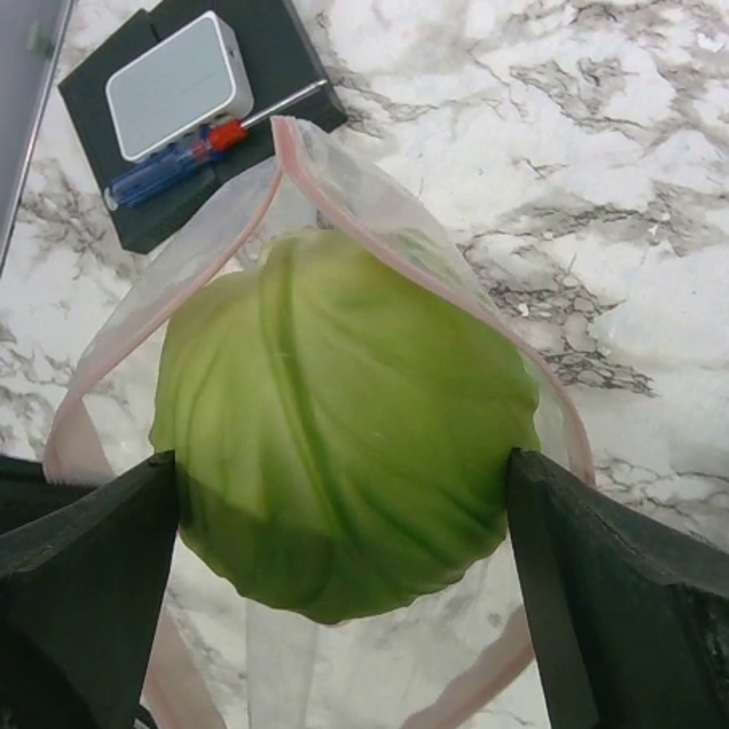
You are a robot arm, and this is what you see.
Prompt: How far away from the viewer does the cabbage sit?
Response: The cabbage appears at a camera distance of 0.132 m.

Prompt: Does the cabbage measure wider than 0.2 m across? Yes or no?
Response: no

